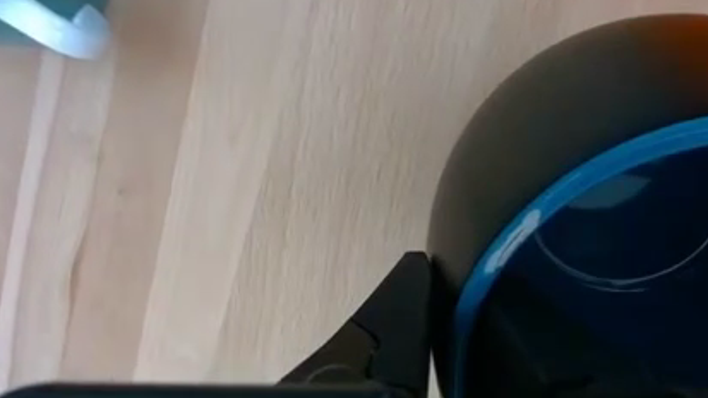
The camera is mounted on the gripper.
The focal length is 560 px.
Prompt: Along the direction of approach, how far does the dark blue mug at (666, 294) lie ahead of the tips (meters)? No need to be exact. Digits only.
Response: 0.04

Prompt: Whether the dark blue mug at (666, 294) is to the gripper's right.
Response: yes

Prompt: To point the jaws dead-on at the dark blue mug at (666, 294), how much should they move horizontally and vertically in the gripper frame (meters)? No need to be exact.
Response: right by 0.07; down by 0.03

